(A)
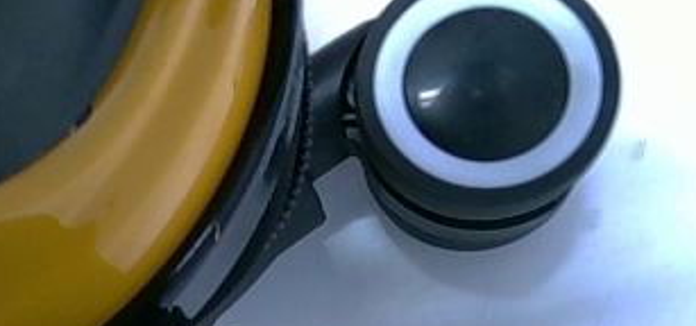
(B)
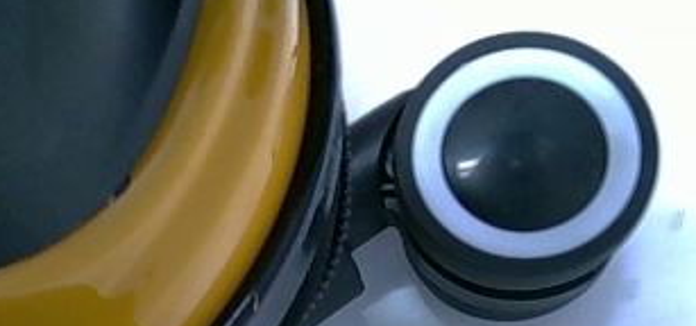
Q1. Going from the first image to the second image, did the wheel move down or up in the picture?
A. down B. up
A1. A.

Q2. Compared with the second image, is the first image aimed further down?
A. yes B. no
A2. A.

